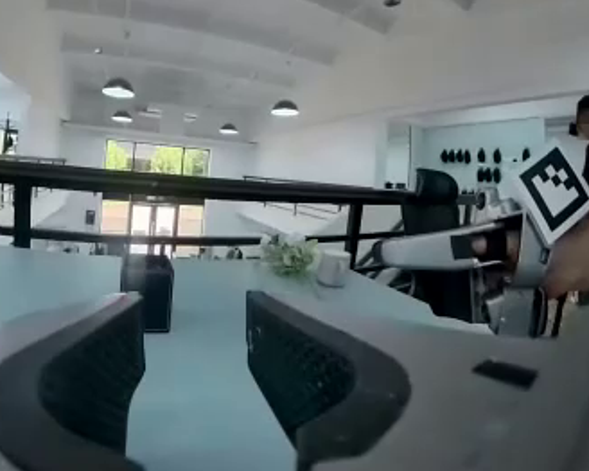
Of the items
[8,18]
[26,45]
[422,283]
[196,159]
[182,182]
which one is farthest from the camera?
[196,159]

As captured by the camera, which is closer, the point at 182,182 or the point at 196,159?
the point at 182,182

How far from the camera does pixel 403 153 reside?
6233 millimetres

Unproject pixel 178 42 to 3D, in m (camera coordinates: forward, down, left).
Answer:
(4.198, -3.883, 2.148)

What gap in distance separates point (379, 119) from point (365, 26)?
1.891 meters

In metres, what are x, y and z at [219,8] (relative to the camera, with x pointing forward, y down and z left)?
(3.490, -3.862, 1.031)

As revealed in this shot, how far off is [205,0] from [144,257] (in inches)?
190.56

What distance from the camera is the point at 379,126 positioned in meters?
5.506

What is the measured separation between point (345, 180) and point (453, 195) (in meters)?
4.730

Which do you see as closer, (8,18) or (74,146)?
(8,18)

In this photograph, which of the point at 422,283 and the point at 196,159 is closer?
the point at 422,283

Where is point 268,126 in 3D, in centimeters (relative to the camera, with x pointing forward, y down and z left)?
(695.6, -288.9, 59.8)

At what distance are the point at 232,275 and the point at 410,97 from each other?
5169 mm

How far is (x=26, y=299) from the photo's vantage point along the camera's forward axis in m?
0.409

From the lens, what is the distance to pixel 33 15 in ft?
6.176

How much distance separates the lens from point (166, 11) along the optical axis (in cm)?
328.9

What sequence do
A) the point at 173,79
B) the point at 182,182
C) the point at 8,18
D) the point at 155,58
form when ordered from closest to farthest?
the point at 182,182 → the point at 8,18 → the point at 155,58 → the point at 173,79

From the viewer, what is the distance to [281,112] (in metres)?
5.165

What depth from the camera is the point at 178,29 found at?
12.064ft

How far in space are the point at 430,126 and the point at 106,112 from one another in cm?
781.6

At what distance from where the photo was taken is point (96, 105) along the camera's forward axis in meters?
4.909

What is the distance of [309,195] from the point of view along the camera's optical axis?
4.008 feet

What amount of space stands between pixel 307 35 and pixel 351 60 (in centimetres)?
119.3
